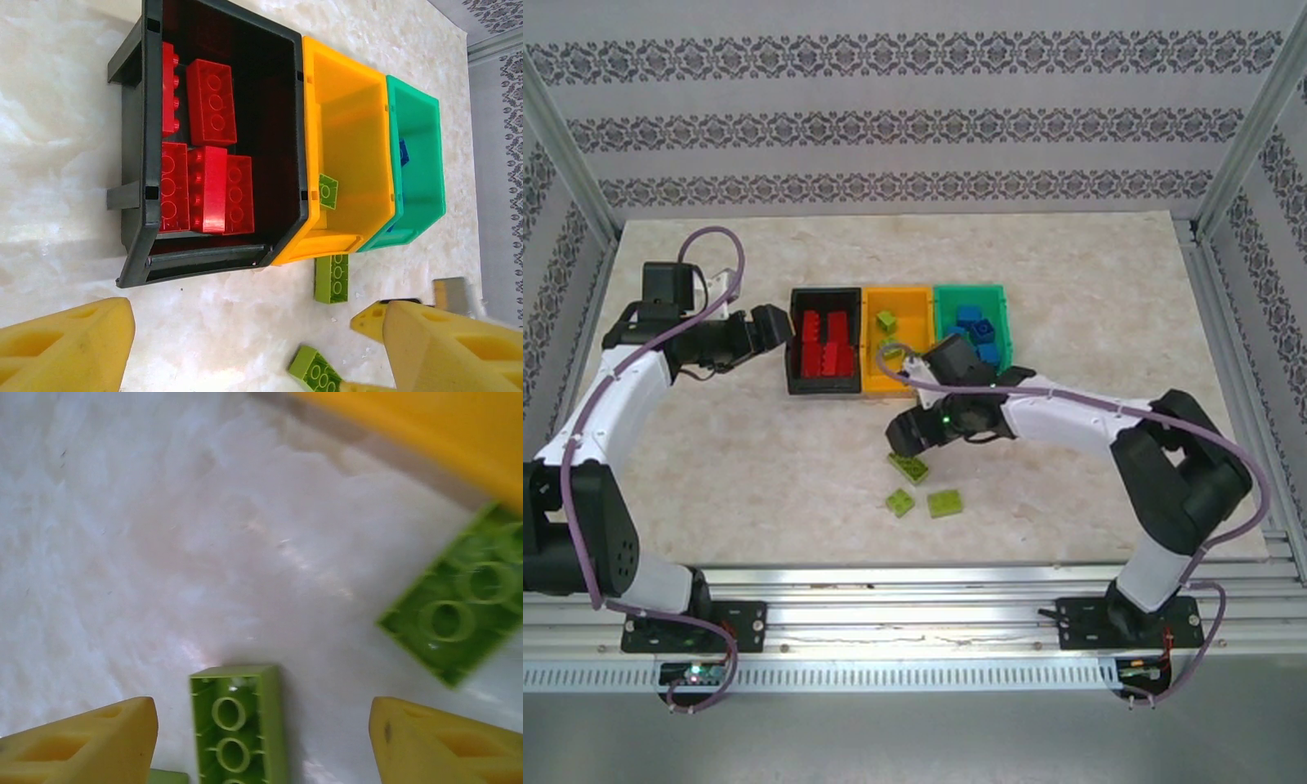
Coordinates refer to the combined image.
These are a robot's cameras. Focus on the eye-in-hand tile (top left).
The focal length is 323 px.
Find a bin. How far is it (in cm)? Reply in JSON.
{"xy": [356, 139], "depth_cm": 33.4}
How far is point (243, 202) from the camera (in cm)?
26.7
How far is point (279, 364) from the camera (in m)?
0.311
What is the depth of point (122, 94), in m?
0.231
